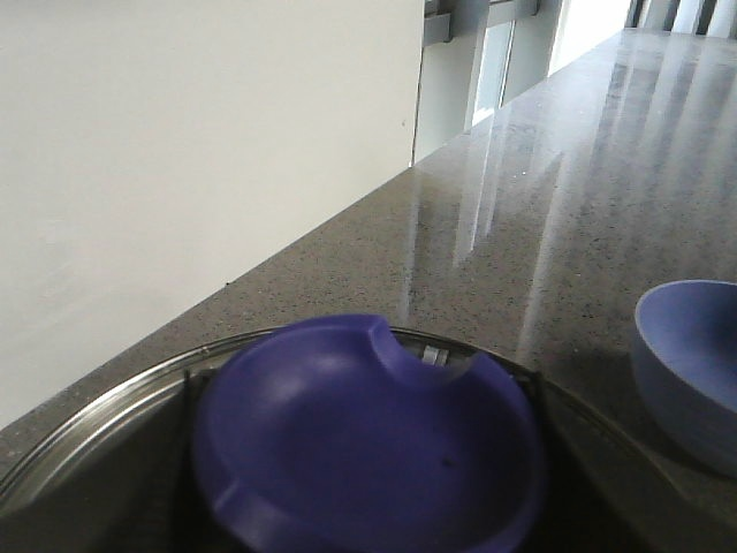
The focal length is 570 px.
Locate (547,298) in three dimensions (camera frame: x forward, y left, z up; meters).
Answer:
(0.482, -0.151, -0.039)

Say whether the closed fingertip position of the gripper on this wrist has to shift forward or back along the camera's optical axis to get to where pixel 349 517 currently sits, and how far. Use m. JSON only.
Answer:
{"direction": "back", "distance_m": 0.023}

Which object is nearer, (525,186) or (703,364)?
(703,364)

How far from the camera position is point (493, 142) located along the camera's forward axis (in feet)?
2.693

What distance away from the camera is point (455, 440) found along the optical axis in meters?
0.104

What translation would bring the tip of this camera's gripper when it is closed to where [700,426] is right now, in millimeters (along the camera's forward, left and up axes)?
(188, -177, -59)

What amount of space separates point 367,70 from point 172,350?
32.9 cm

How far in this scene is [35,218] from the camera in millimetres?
314

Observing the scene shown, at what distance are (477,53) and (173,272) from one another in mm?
1235

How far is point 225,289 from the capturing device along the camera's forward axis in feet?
1.531

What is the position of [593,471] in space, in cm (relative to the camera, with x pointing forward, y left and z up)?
(8.7, -3.4, -3.3)

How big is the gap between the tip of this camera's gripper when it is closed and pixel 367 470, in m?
0.016

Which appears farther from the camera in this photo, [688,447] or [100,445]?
[688,447]

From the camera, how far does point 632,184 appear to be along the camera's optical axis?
0.707m

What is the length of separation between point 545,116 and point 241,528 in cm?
94.5

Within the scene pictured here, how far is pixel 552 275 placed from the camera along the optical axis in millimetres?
514

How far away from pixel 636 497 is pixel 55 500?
74mm

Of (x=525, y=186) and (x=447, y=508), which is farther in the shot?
(x=525, y=186)

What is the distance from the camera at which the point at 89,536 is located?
0.068 m

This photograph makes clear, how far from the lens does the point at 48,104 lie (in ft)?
0.990

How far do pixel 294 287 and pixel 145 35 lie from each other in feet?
0.718

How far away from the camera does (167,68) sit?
35.9cm

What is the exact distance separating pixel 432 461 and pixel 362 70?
0.501 m

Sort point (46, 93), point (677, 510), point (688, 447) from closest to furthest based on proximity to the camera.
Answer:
point (677, 510) → point (46, 93) → point (688, 447)

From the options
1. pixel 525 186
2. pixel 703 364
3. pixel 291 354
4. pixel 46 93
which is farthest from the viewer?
pixel 525 186

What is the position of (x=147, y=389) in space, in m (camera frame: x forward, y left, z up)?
(0.162, 0.063, -0.039)

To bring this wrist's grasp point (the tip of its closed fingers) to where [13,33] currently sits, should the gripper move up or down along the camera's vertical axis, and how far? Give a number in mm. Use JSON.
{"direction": "up", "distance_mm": 139}
